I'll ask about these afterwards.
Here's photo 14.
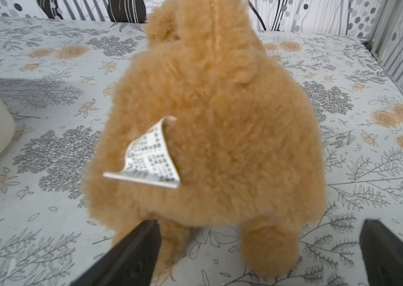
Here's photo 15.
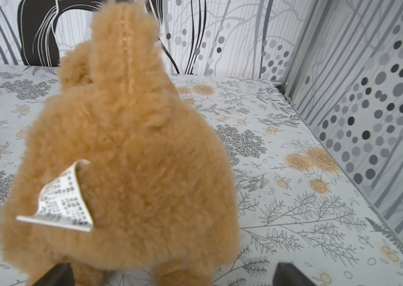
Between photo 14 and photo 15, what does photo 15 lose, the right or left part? left
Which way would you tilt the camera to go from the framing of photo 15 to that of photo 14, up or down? down
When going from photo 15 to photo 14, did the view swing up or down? down
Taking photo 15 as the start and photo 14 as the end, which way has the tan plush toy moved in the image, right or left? right
